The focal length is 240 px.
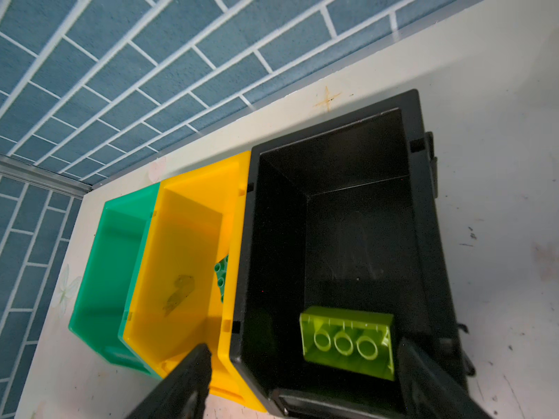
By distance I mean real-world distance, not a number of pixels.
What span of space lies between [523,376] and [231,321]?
17.5 cm

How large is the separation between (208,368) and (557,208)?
0.707ft

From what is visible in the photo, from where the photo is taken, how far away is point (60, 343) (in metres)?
0.466

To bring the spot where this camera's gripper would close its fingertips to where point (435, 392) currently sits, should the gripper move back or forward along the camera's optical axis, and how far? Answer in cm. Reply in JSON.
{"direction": "back", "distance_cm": 2.9}

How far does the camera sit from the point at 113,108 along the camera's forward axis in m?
0.417

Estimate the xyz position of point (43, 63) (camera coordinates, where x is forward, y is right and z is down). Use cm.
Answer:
(35.1, -30.8, -18.0)

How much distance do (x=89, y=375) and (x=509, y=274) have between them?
21.07 inches

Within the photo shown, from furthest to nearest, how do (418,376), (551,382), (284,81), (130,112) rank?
1. (130,112)
2. (284,81)
3. (551,382)
4. (418,376)

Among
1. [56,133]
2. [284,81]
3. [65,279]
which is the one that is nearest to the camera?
[284,81]

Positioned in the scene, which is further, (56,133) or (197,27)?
(56,133)

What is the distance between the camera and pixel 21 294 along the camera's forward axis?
0.565 meters

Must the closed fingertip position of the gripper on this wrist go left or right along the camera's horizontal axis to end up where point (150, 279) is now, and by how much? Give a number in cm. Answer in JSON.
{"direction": "left", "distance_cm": 12.5}

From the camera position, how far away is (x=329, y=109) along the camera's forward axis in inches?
10.49

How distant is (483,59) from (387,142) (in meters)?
0.124

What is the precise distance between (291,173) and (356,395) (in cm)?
15.6

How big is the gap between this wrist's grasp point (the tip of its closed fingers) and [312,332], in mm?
65

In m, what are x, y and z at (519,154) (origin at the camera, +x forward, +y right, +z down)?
(0.154, 0.171, -0.037)

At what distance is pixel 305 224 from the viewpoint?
0.753 ft

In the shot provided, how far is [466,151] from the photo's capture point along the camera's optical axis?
174 mm

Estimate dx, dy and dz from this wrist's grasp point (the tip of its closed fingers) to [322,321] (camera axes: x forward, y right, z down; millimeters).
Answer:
(56, 21, 14)

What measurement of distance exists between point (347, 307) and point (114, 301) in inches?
11.34

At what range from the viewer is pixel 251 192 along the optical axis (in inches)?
6.97

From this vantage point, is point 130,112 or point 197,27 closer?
point 197,27

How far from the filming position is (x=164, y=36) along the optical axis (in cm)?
30.1

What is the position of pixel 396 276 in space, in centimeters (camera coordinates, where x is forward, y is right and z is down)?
(17.3, 9.0, 4.9)

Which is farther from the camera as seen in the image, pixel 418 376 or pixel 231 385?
pixel 231 385

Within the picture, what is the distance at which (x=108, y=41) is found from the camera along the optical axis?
313mm
